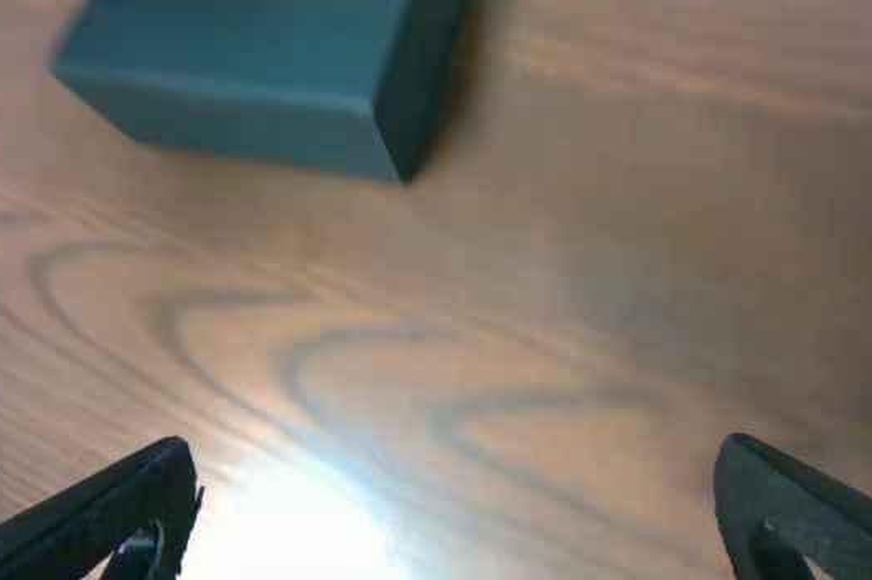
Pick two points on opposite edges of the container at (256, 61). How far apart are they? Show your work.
Physical span ≈ 23.1 cm
Edge pixels: (63, 84), (449, 84)
Span in pixels = 449 - 63 = 386 px
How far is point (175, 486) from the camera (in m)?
0.089
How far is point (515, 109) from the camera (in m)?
0.342
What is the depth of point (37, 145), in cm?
41.0
